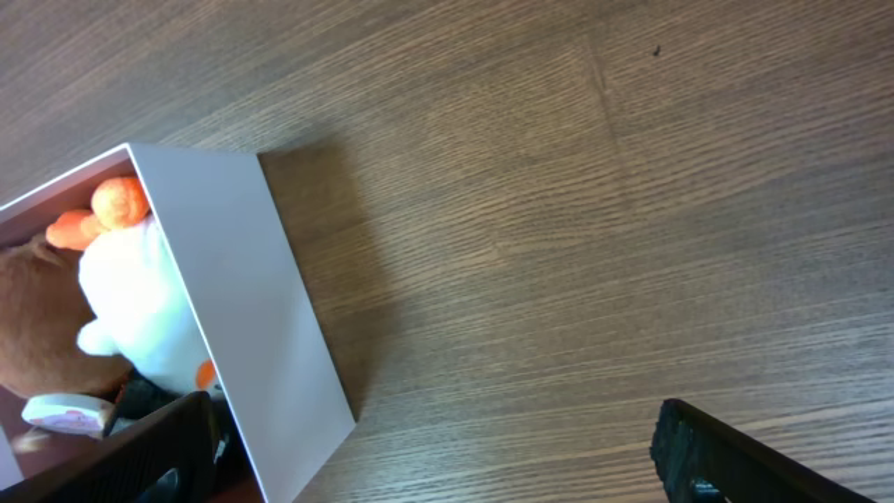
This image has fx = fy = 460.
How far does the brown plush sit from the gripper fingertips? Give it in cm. 28.2 cm
